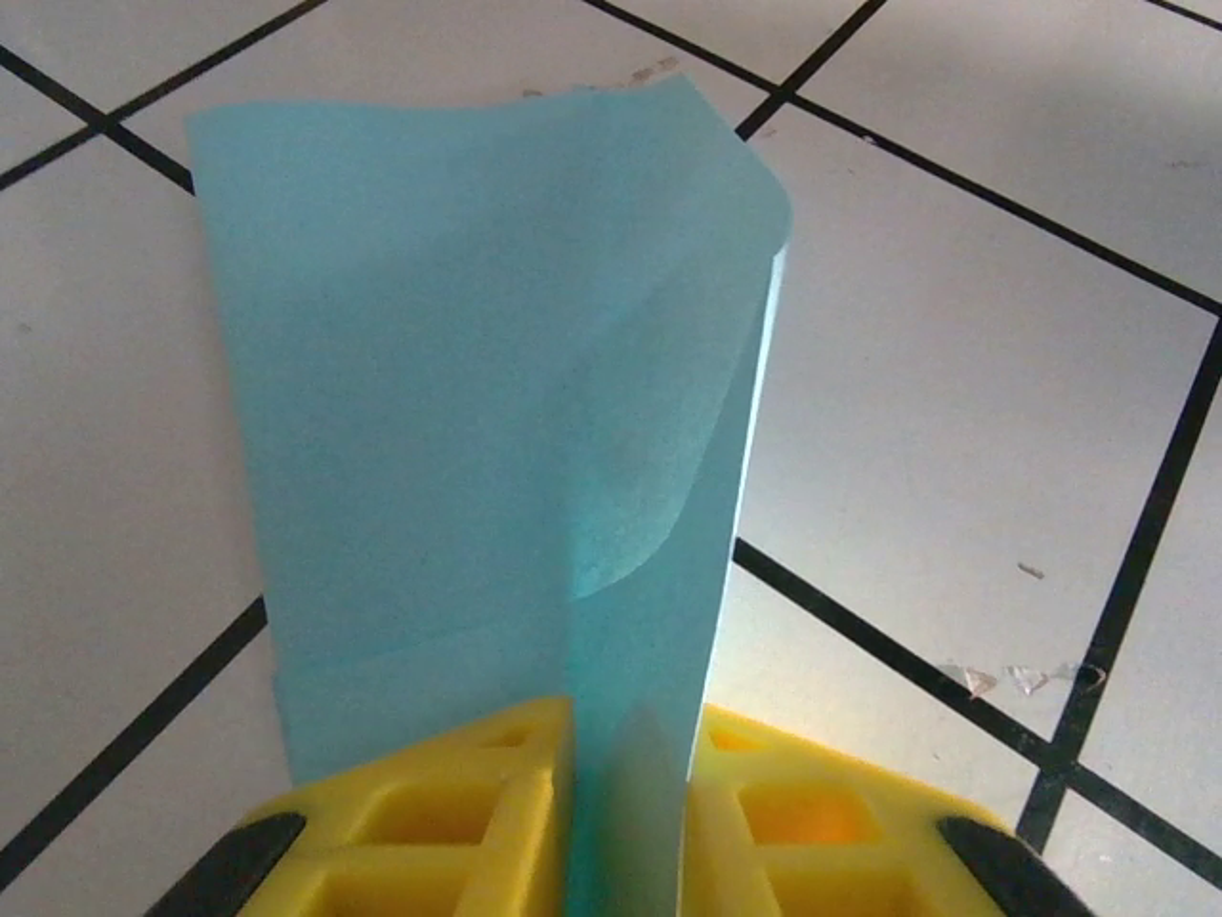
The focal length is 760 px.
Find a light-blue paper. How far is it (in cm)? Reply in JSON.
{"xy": [499, 314], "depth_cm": 13.0}
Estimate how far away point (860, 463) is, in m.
0.123
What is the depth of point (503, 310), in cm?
13.0
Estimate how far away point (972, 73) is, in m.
0.176
